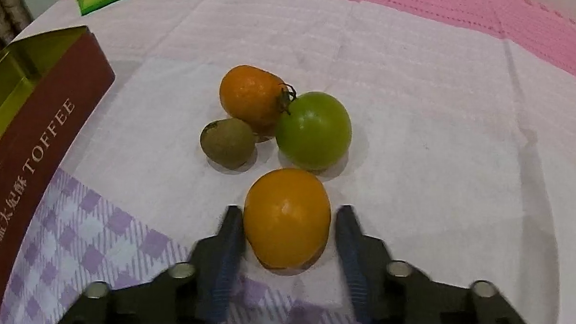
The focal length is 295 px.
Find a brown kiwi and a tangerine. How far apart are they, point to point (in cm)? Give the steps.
Brown kiwi: at (227, 142), depth ≈ 13.3 cm
Tangerine: at (249, 96), depth ≈ 13.8 cm
Difference across the image ≈ 2.4 cm
Depth difference = 13.8 - 13.3 = 0.5 cm
Straight-line distance = √(difference across the image² + depth difference²) = √(2.4² + 0.5²) = 2.5 cm
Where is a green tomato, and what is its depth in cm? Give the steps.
Location: (313, 130)
Edge pixels: (275, 123), (351, 140)
Apparent size = √((351 - 275)² + (140 - 123)²) = 78 px
Physical size ≈ 3.4 cm
Depth = focal length × physical size / apparent size = 295 × 3.4 / 78 = 12.9 cm
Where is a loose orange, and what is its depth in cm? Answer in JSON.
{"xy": [286, 234], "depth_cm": 9.9}
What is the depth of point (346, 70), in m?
0.187
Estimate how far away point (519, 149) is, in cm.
13.8
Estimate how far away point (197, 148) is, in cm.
15.6
